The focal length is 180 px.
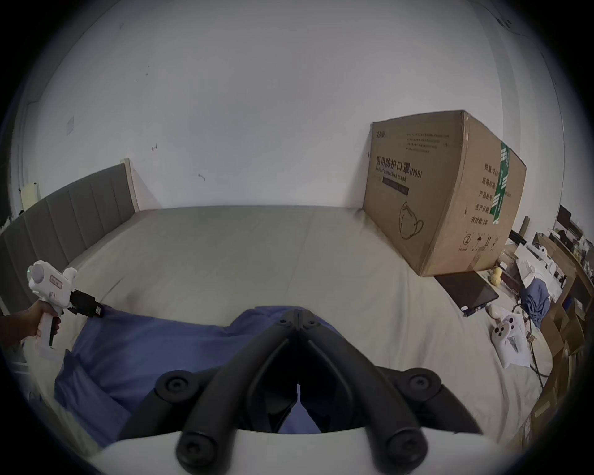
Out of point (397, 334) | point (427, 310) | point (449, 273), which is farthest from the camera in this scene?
point (449, 273)

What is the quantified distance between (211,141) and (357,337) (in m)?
1.028

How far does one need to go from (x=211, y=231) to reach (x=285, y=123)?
2.037 feet

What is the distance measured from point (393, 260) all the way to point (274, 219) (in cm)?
50.2

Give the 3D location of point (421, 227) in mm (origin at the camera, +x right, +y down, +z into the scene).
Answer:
(389, -33, 462)

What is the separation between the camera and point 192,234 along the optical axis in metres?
0.618

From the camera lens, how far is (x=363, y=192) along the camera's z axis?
0.942 m

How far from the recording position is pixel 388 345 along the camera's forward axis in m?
0.267

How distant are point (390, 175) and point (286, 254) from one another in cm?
53.8

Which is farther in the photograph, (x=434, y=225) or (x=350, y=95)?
(x=350, y=95)

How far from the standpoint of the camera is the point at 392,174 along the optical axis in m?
0.623

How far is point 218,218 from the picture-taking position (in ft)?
2.485

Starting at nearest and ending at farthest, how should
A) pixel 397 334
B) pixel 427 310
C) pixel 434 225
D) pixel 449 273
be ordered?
pixel 397 334, pixel 427 310, pixel 434 225, pixel 449 273

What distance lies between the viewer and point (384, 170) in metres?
0.694

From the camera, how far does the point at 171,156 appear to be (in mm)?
788

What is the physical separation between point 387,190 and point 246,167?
699 millimetres

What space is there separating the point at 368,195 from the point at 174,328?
0.985 m

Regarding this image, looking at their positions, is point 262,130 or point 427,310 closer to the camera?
point 427,310

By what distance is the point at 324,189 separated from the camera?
93.0 centimetres

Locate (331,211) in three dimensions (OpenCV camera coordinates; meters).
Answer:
(0.179, -0.134, 0.881)

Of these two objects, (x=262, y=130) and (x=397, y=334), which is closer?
(x=397, y=334)

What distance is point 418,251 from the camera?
1.547ft

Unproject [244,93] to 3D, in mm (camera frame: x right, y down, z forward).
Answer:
(-262, -721, 663)
